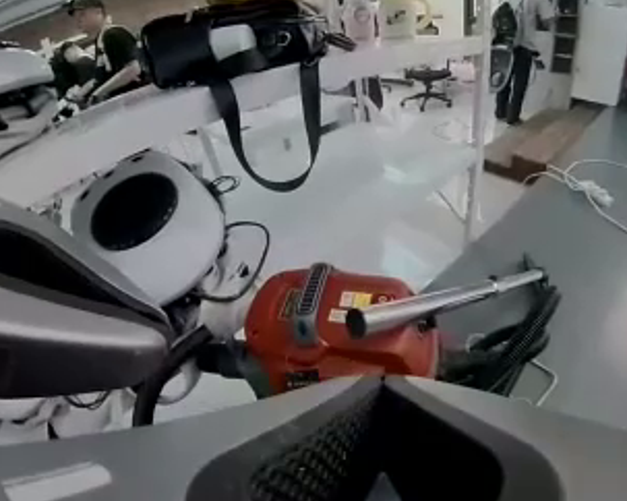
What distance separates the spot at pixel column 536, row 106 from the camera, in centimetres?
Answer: 290.1
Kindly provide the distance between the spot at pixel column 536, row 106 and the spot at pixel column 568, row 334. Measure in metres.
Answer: 3.543
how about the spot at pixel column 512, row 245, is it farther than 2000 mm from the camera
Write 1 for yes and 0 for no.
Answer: 0
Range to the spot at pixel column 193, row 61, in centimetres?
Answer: 46.6
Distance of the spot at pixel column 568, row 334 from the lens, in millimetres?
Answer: 731
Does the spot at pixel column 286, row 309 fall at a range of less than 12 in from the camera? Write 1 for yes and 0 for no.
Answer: 0
